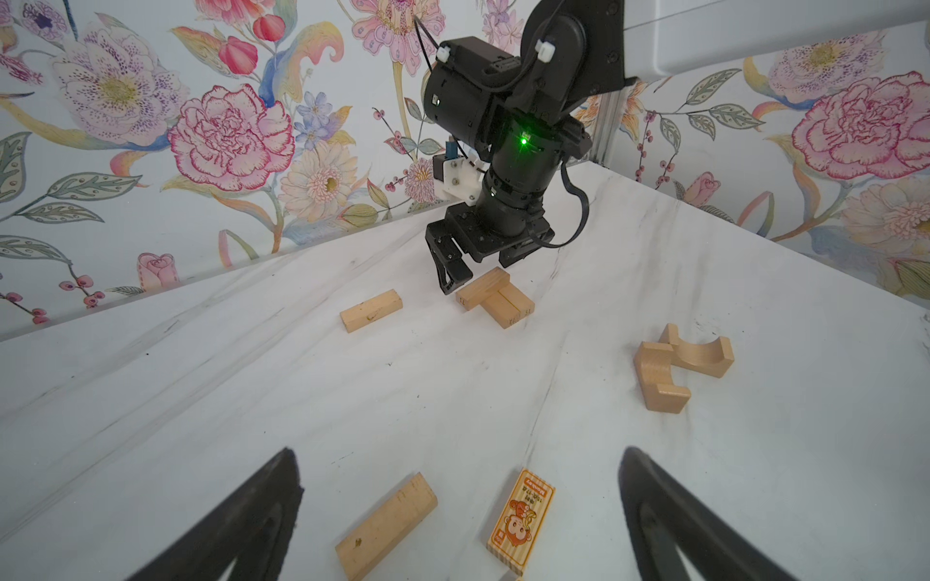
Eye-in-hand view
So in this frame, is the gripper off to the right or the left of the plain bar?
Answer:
Right.
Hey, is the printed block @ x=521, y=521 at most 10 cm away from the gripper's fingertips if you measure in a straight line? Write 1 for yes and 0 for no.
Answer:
0
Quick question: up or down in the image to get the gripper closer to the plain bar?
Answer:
Down.
